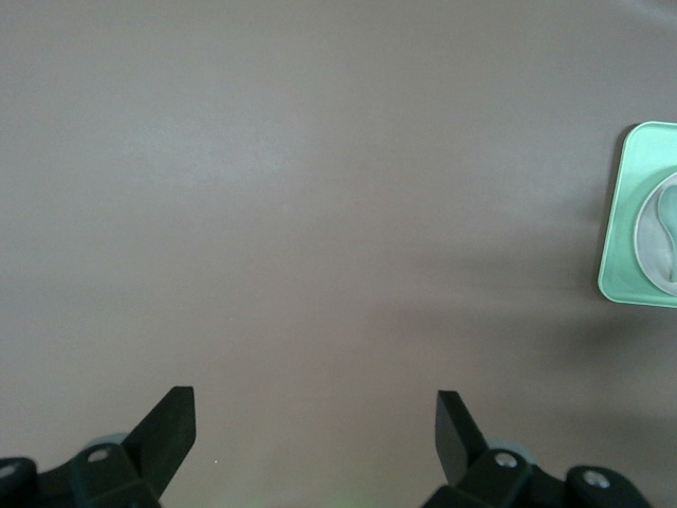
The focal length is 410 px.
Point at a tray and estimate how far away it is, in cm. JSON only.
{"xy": [625, 232], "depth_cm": 60.7}
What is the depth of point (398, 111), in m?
0.595
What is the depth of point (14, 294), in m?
0.636
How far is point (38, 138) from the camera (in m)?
0.606
